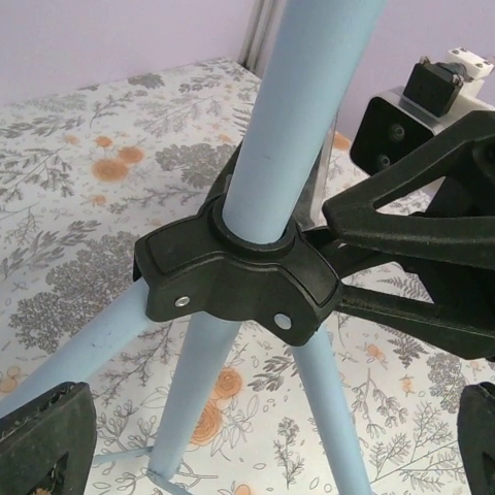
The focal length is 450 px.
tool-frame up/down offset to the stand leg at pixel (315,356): Down: 2.2 cm.
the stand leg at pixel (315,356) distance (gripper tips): 5.2 cm.
